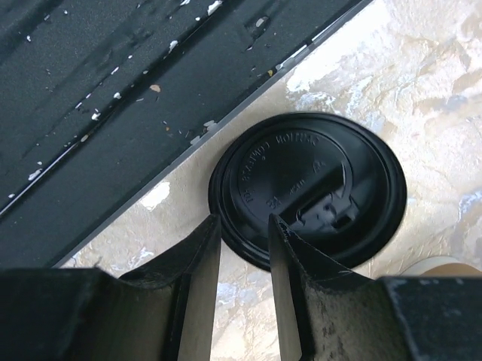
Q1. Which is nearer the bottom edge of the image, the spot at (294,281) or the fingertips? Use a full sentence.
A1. The spot at (294,281) is closer to the bottom edge than the fingertips.

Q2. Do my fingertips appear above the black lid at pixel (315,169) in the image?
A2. No.

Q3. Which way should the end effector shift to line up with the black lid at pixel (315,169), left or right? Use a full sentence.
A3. Compared with the jaws, the black lid at pixel (315,169) is off to the right.

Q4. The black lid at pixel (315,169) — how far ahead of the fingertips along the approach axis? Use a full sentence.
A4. The along-axis distance from the fingertips to the black lid at pixel (315,169) works out to 22 mm.

